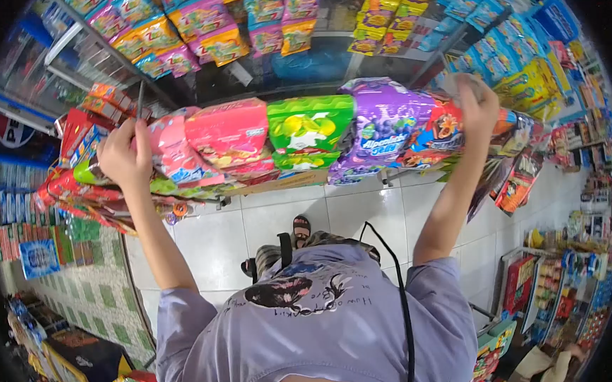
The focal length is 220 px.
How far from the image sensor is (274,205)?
125.9 centimetres

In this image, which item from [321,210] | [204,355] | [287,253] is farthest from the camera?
[321,210]

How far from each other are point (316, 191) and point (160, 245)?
3.544 feet

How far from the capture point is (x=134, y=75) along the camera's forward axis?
1.521 ft

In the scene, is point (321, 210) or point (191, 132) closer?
point (191, 132)

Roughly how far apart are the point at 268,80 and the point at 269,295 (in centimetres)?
87.9

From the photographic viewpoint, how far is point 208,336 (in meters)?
0.173

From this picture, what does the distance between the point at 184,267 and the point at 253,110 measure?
0.260m

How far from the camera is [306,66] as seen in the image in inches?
30.84

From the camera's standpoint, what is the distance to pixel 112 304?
1.097m

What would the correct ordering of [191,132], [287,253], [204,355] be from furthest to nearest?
[287,253] → [191,132] → [204,355]

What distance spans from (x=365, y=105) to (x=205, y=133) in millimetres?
172

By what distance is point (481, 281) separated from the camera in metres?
1.261

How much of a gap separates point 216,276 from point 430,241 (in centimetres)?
126.7

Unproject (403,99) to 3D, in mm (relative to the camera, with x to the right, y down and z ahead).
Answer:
(110, -105, 211)

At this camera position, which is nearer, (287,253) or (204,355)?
(204,355)

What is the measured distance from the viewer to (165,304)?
242mm

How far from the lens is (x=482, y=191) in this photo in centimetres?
41.7

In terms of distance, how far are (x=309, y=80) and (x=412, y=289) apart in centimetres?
83.3

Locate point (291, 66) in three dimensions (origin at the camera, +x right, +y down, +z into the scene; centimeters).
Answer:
(-5.6, -51.8, 79.0)

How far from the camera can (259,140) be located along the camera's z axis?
0.750ft

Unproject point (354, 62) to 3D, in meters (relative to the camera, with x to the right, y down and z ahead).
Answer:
(0.187, -0.491, 0.705)
